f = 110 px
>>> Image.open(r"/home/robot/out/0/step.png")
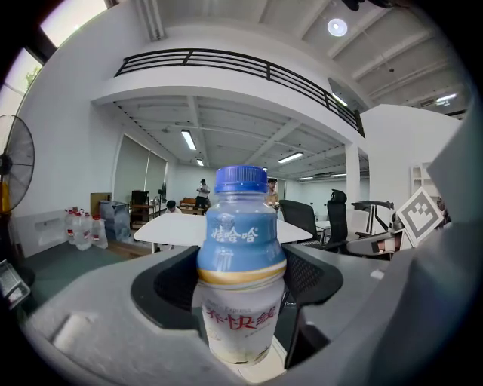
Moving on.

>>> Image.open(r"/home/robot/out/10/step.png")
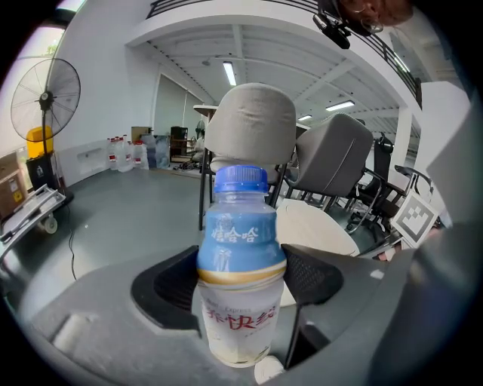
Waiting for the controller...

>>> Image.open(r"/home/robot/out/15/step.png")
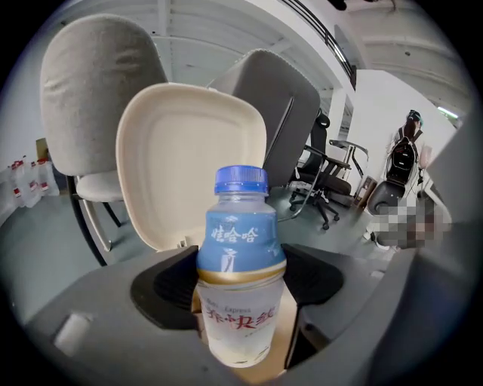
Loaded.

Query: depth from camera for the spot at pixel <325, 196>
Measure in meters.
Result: It's 1.44 m away.
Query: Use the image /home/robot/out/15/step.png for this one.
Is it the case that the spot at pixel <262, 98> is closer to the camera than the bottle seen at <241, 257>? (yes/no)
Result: No.
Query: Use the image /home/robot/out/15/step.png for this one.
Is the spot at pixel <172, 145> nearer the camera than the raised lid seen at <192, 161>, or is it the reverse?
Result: The spot at pixel <172, 145> is in front.
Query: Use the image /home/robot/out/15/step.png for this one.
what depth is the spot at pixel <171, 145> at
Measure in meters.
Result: About 0.12 m from the camera.
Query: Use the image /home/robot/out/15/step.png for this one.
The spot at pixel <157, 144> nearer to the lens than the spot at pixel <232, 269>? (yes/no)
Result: No.
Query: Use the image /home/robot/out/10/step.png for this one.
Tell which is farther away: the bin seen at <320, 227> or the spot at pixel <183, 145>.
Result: The spot at pixel <183, 145>, I'd say.
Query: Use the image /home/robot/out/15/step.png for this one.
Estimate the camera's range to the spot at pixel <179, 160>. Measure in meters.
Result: Its depth is about 0.13 m.
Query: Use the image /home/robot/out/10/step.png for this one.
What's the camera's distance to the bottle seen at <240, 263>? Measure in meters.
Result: 0.06 m or so.
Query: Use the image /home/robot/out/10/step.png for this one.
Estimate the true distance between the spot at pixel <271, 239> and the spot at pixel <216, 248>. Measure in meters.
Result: About 0.03 m apart.
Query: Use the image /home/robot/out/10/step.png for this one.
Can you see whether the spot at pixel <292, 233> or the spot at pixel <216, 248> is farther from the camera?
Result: The spot at pixel <292, 233> is more distant.
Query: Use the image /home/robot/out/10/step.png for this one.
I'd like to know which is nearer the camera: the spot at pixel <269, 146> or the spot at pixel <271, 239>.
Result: The spot at pixel <271, 239>, by the look of it.
